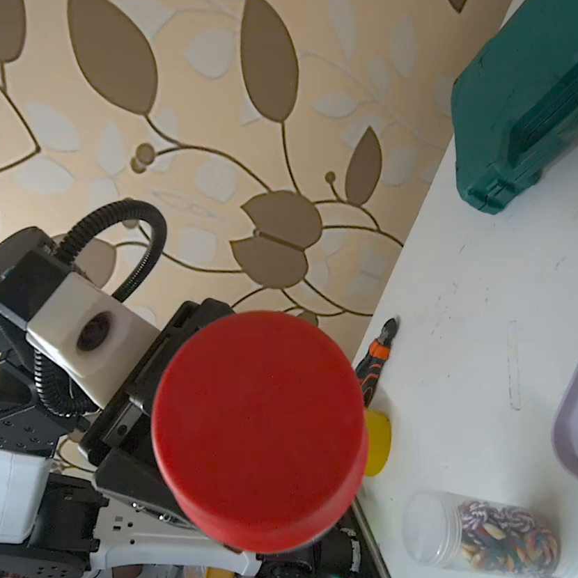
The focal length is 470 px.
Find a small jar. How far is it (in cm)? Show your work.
Pixel: (462, 534)
Edge pixels: (403, 522), (558, 551)
Span in pixels = √((558 − 403)² + (551 − 522)²) = 158 px
Real span ≈ 12.4 cm
Depth = focal length × real span ÷ span in pixels = 470 × 12.4 ÷ 158 = 36.9 cm
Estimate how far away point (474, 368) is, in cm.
52.9
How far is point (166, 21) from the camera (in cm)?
62.6
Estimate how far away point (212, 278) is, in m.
0.78
